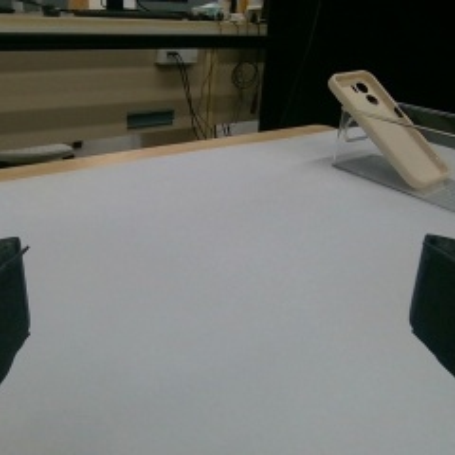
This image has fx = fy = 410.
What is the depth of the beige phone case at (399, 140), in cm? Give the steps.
True size ~ 17.3 cm
Opposite edges: (343, 72), (434, 183)
Apparent size = sqrt((434 - 343)**2 + (183 - 72)**2) = 144 px
Distance from the camera = focal length * true size / apparent size = 410 * 17.3 / 144 = 49.3 cm
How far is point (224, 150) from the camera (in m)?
0.555
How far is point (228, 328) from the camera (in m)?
0.244
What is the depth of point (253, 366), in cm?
21.9
